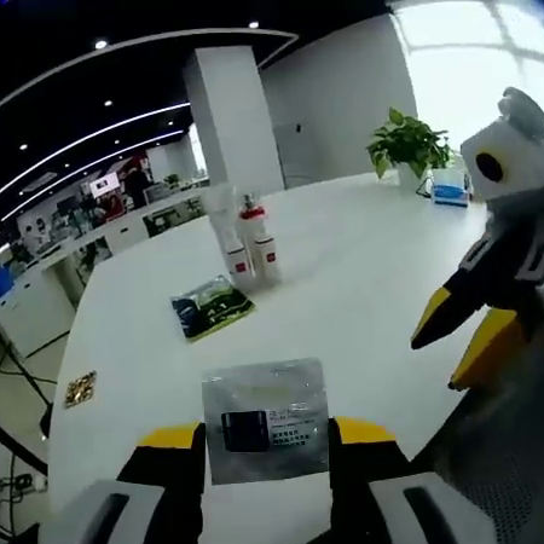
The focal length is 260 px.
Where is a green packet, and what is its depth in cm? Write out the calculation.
Pixel: (214, 305)
Edges: (180, 320), (239, 292)
Size in the image = √((239 − 180)² + (320 − 292)²) = 65 px
Physical size ≈ 10.8 cm
Depth = focal length × physical size ÷ size in the image = 260 × 10.8 ÷ 65 = 43.2 cm
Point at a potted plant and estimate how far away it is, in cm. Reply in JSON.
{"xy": [408, 145], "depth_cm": 75.6}
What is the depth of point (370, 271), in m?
0.40
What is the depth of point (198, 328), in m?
0.37
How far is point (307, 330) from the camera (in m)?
0.32
